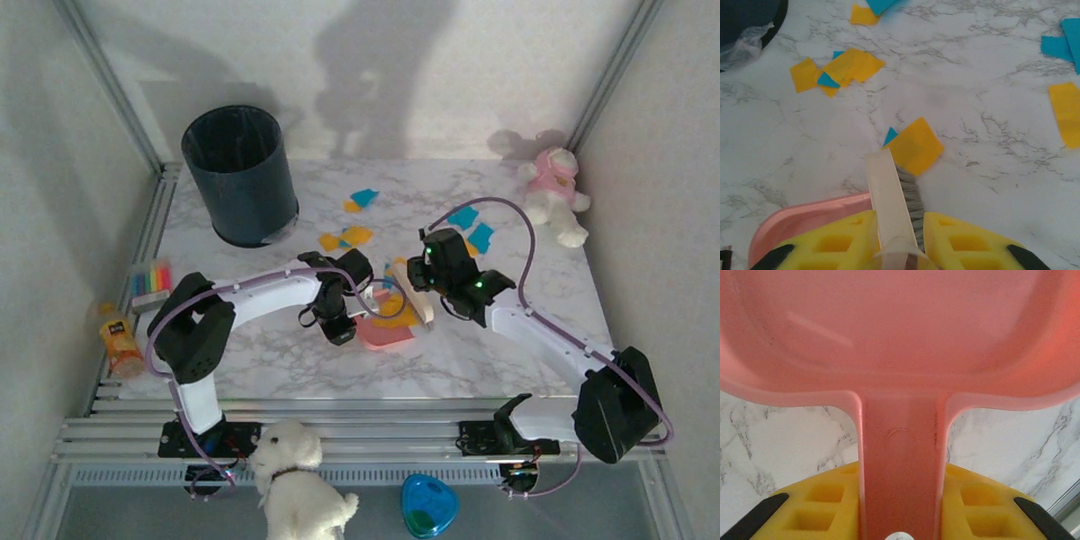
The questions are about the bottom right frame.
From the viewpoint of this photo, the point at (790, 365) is 8.8 centimetres away.
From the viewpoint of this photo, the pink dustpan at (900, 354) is 9.2 centimetres away.
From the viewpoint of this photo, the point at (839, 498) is 6.9 centimetres away.
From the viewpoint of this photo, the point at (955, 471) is 8.3 centimetres away.
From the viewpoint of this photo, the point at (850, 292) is 8.6 centimetres away.
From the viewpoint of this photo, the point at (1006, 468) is 13.8 centimetres away.
